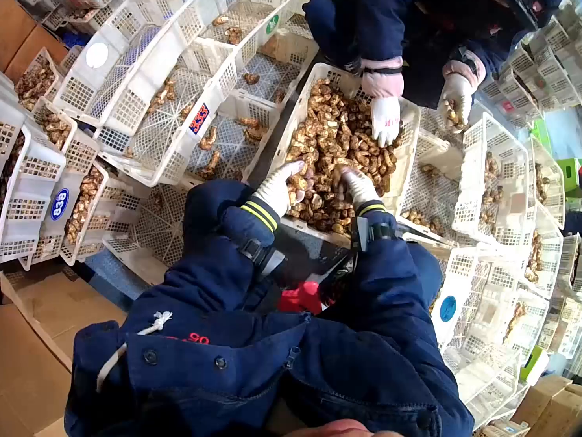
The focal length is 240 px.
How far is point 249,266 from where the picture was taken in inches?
15.97

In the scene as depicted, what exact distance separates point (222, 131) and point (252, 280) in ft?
2.30

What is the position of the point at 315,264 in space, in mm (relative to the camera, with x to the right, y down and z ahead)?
(94, 177, 916)

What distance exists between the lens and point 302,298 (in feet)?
2.56

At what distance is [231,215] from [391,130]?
492 mm

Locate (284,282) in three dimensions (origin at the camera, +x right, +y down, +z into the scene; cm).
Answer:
(-2.5, 25.1, 91.9)

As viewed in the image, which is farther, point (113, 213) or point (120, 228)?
point (120, 228)

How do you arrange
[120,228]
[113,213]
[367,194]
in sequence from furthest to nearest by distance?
1. [120,228]
2. [113,213]
3. [367,194]

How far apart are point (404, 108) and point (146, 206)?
40.95 inches

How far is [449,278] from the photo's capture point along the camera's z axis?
0.72 meters

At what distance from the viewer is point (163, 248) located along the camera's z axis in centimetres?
87.3

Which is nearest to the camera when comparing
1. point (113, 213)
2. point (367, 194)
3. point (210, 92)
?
point (367, 194)

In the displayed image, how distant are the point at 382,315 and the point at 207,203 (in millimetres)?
377

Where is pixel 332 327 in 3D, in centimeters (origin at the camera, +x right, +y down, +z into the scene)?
(5.8, 15.1, 30.8)

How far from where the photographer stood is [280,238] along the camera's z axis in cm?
91.3

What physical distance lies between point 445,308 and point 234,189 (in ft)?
2.54

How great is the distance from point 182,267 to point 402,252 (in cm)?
38.3

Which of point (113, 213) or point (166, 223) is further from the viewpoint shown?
point (166, 223)

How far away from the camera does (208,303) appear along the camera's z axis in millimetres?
334

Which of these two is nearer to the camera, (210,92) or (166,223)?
(210,92)

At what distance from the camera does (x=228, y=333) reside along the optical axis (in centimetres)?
24.0

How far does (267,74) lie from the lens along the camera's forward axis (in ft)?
3.06

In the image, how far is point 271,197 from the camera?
1.427 feet
